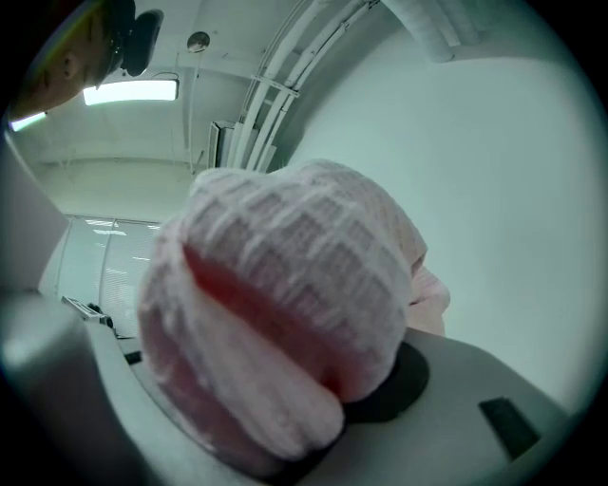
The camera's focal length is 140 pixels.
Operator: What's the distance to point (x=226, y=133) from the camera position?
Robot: 4.1 feet.
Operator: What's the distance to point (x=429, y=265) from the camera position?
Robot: 1.1 feet.
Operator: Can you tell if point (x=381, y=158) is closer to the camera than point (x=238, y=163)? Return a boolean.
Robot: True
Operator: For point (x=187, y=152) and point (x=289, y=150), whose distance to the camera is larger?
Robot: Point (x=187, y=152).
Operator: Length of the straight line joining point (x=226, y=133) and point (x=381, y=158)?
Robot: 5.4 feet.
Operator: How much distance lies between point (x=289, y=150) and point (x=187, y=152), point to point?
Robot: 6.0 feet.
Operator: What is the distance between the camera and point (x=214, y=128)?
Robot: 3.8 feet.
